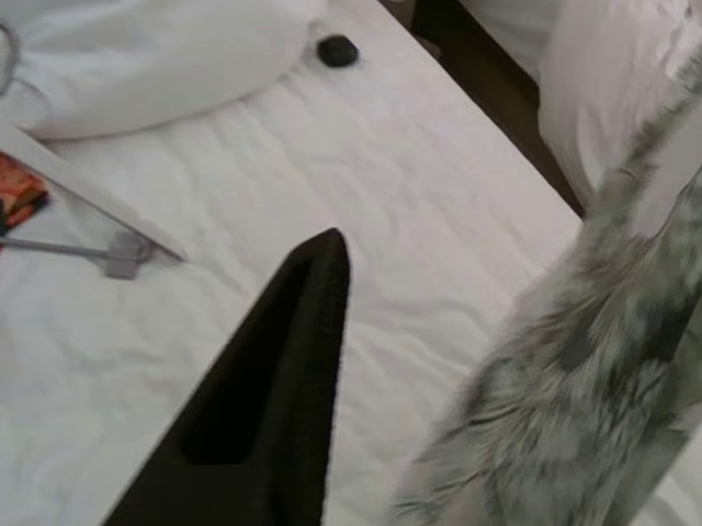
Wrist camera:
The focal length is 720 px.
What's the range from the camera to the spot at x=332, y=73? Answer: I'd say 42.1 inches.
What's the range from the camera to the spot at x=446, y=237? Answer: I'd say 34.0 inches.
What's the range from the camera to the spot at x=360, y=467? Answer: I'd say 25.9 inches.
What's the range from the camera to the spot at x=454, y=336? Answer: I'd say 30.1 inches.
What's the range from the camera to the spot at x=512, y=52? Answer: I'd say 66.3 inches.
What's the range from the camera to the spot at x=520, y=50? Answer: I'd say 65.4 inches.
